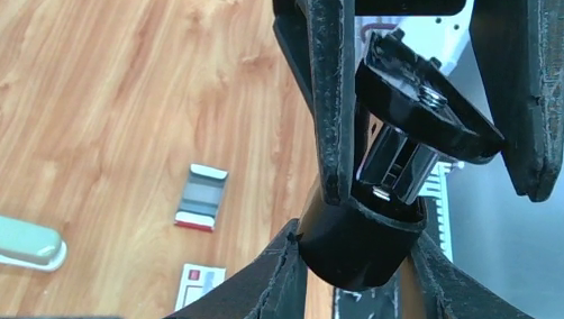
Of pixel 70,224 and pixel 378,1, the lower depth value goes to pixel 378,1.
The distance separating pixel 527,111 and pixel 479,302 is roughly 3.9 cm.
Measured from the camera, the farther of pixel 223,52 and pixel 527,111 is pixel 223,52.
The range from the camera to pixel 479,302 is 8.0 cm.
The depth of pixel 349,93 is 9.4 cm.
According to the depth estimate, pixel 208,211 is 51.0 cm from the camera.
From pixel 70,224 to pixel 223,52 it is 27.5 cm.
